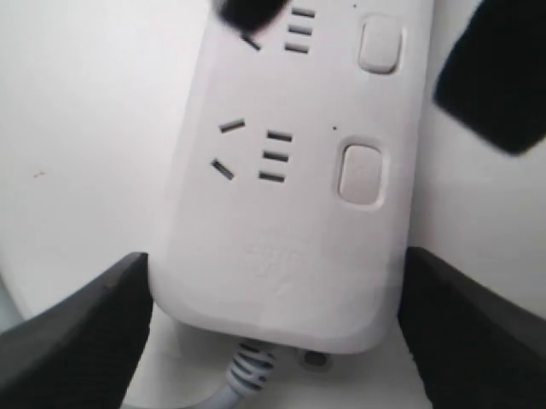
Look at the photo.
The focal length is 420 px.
Question: Using top-left origin pixel coordinates, which of the switch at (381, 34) or the power strip has the minimum vertical coordinate?
Answer: The switch

Question: With a horizontal ruler's zero at the left edge of the photo, which has the larger reading, the power strip or the switch?
Answer: The switch

Question: Looking at the front of a transparency of this image, is the power strip on the left or right of the switch?
Answer: Left

Question: In pixel coordinates with the origin at the top-left and y increasing downward, which has the larger y value: the power strip or the switch?
Answer: The power strip

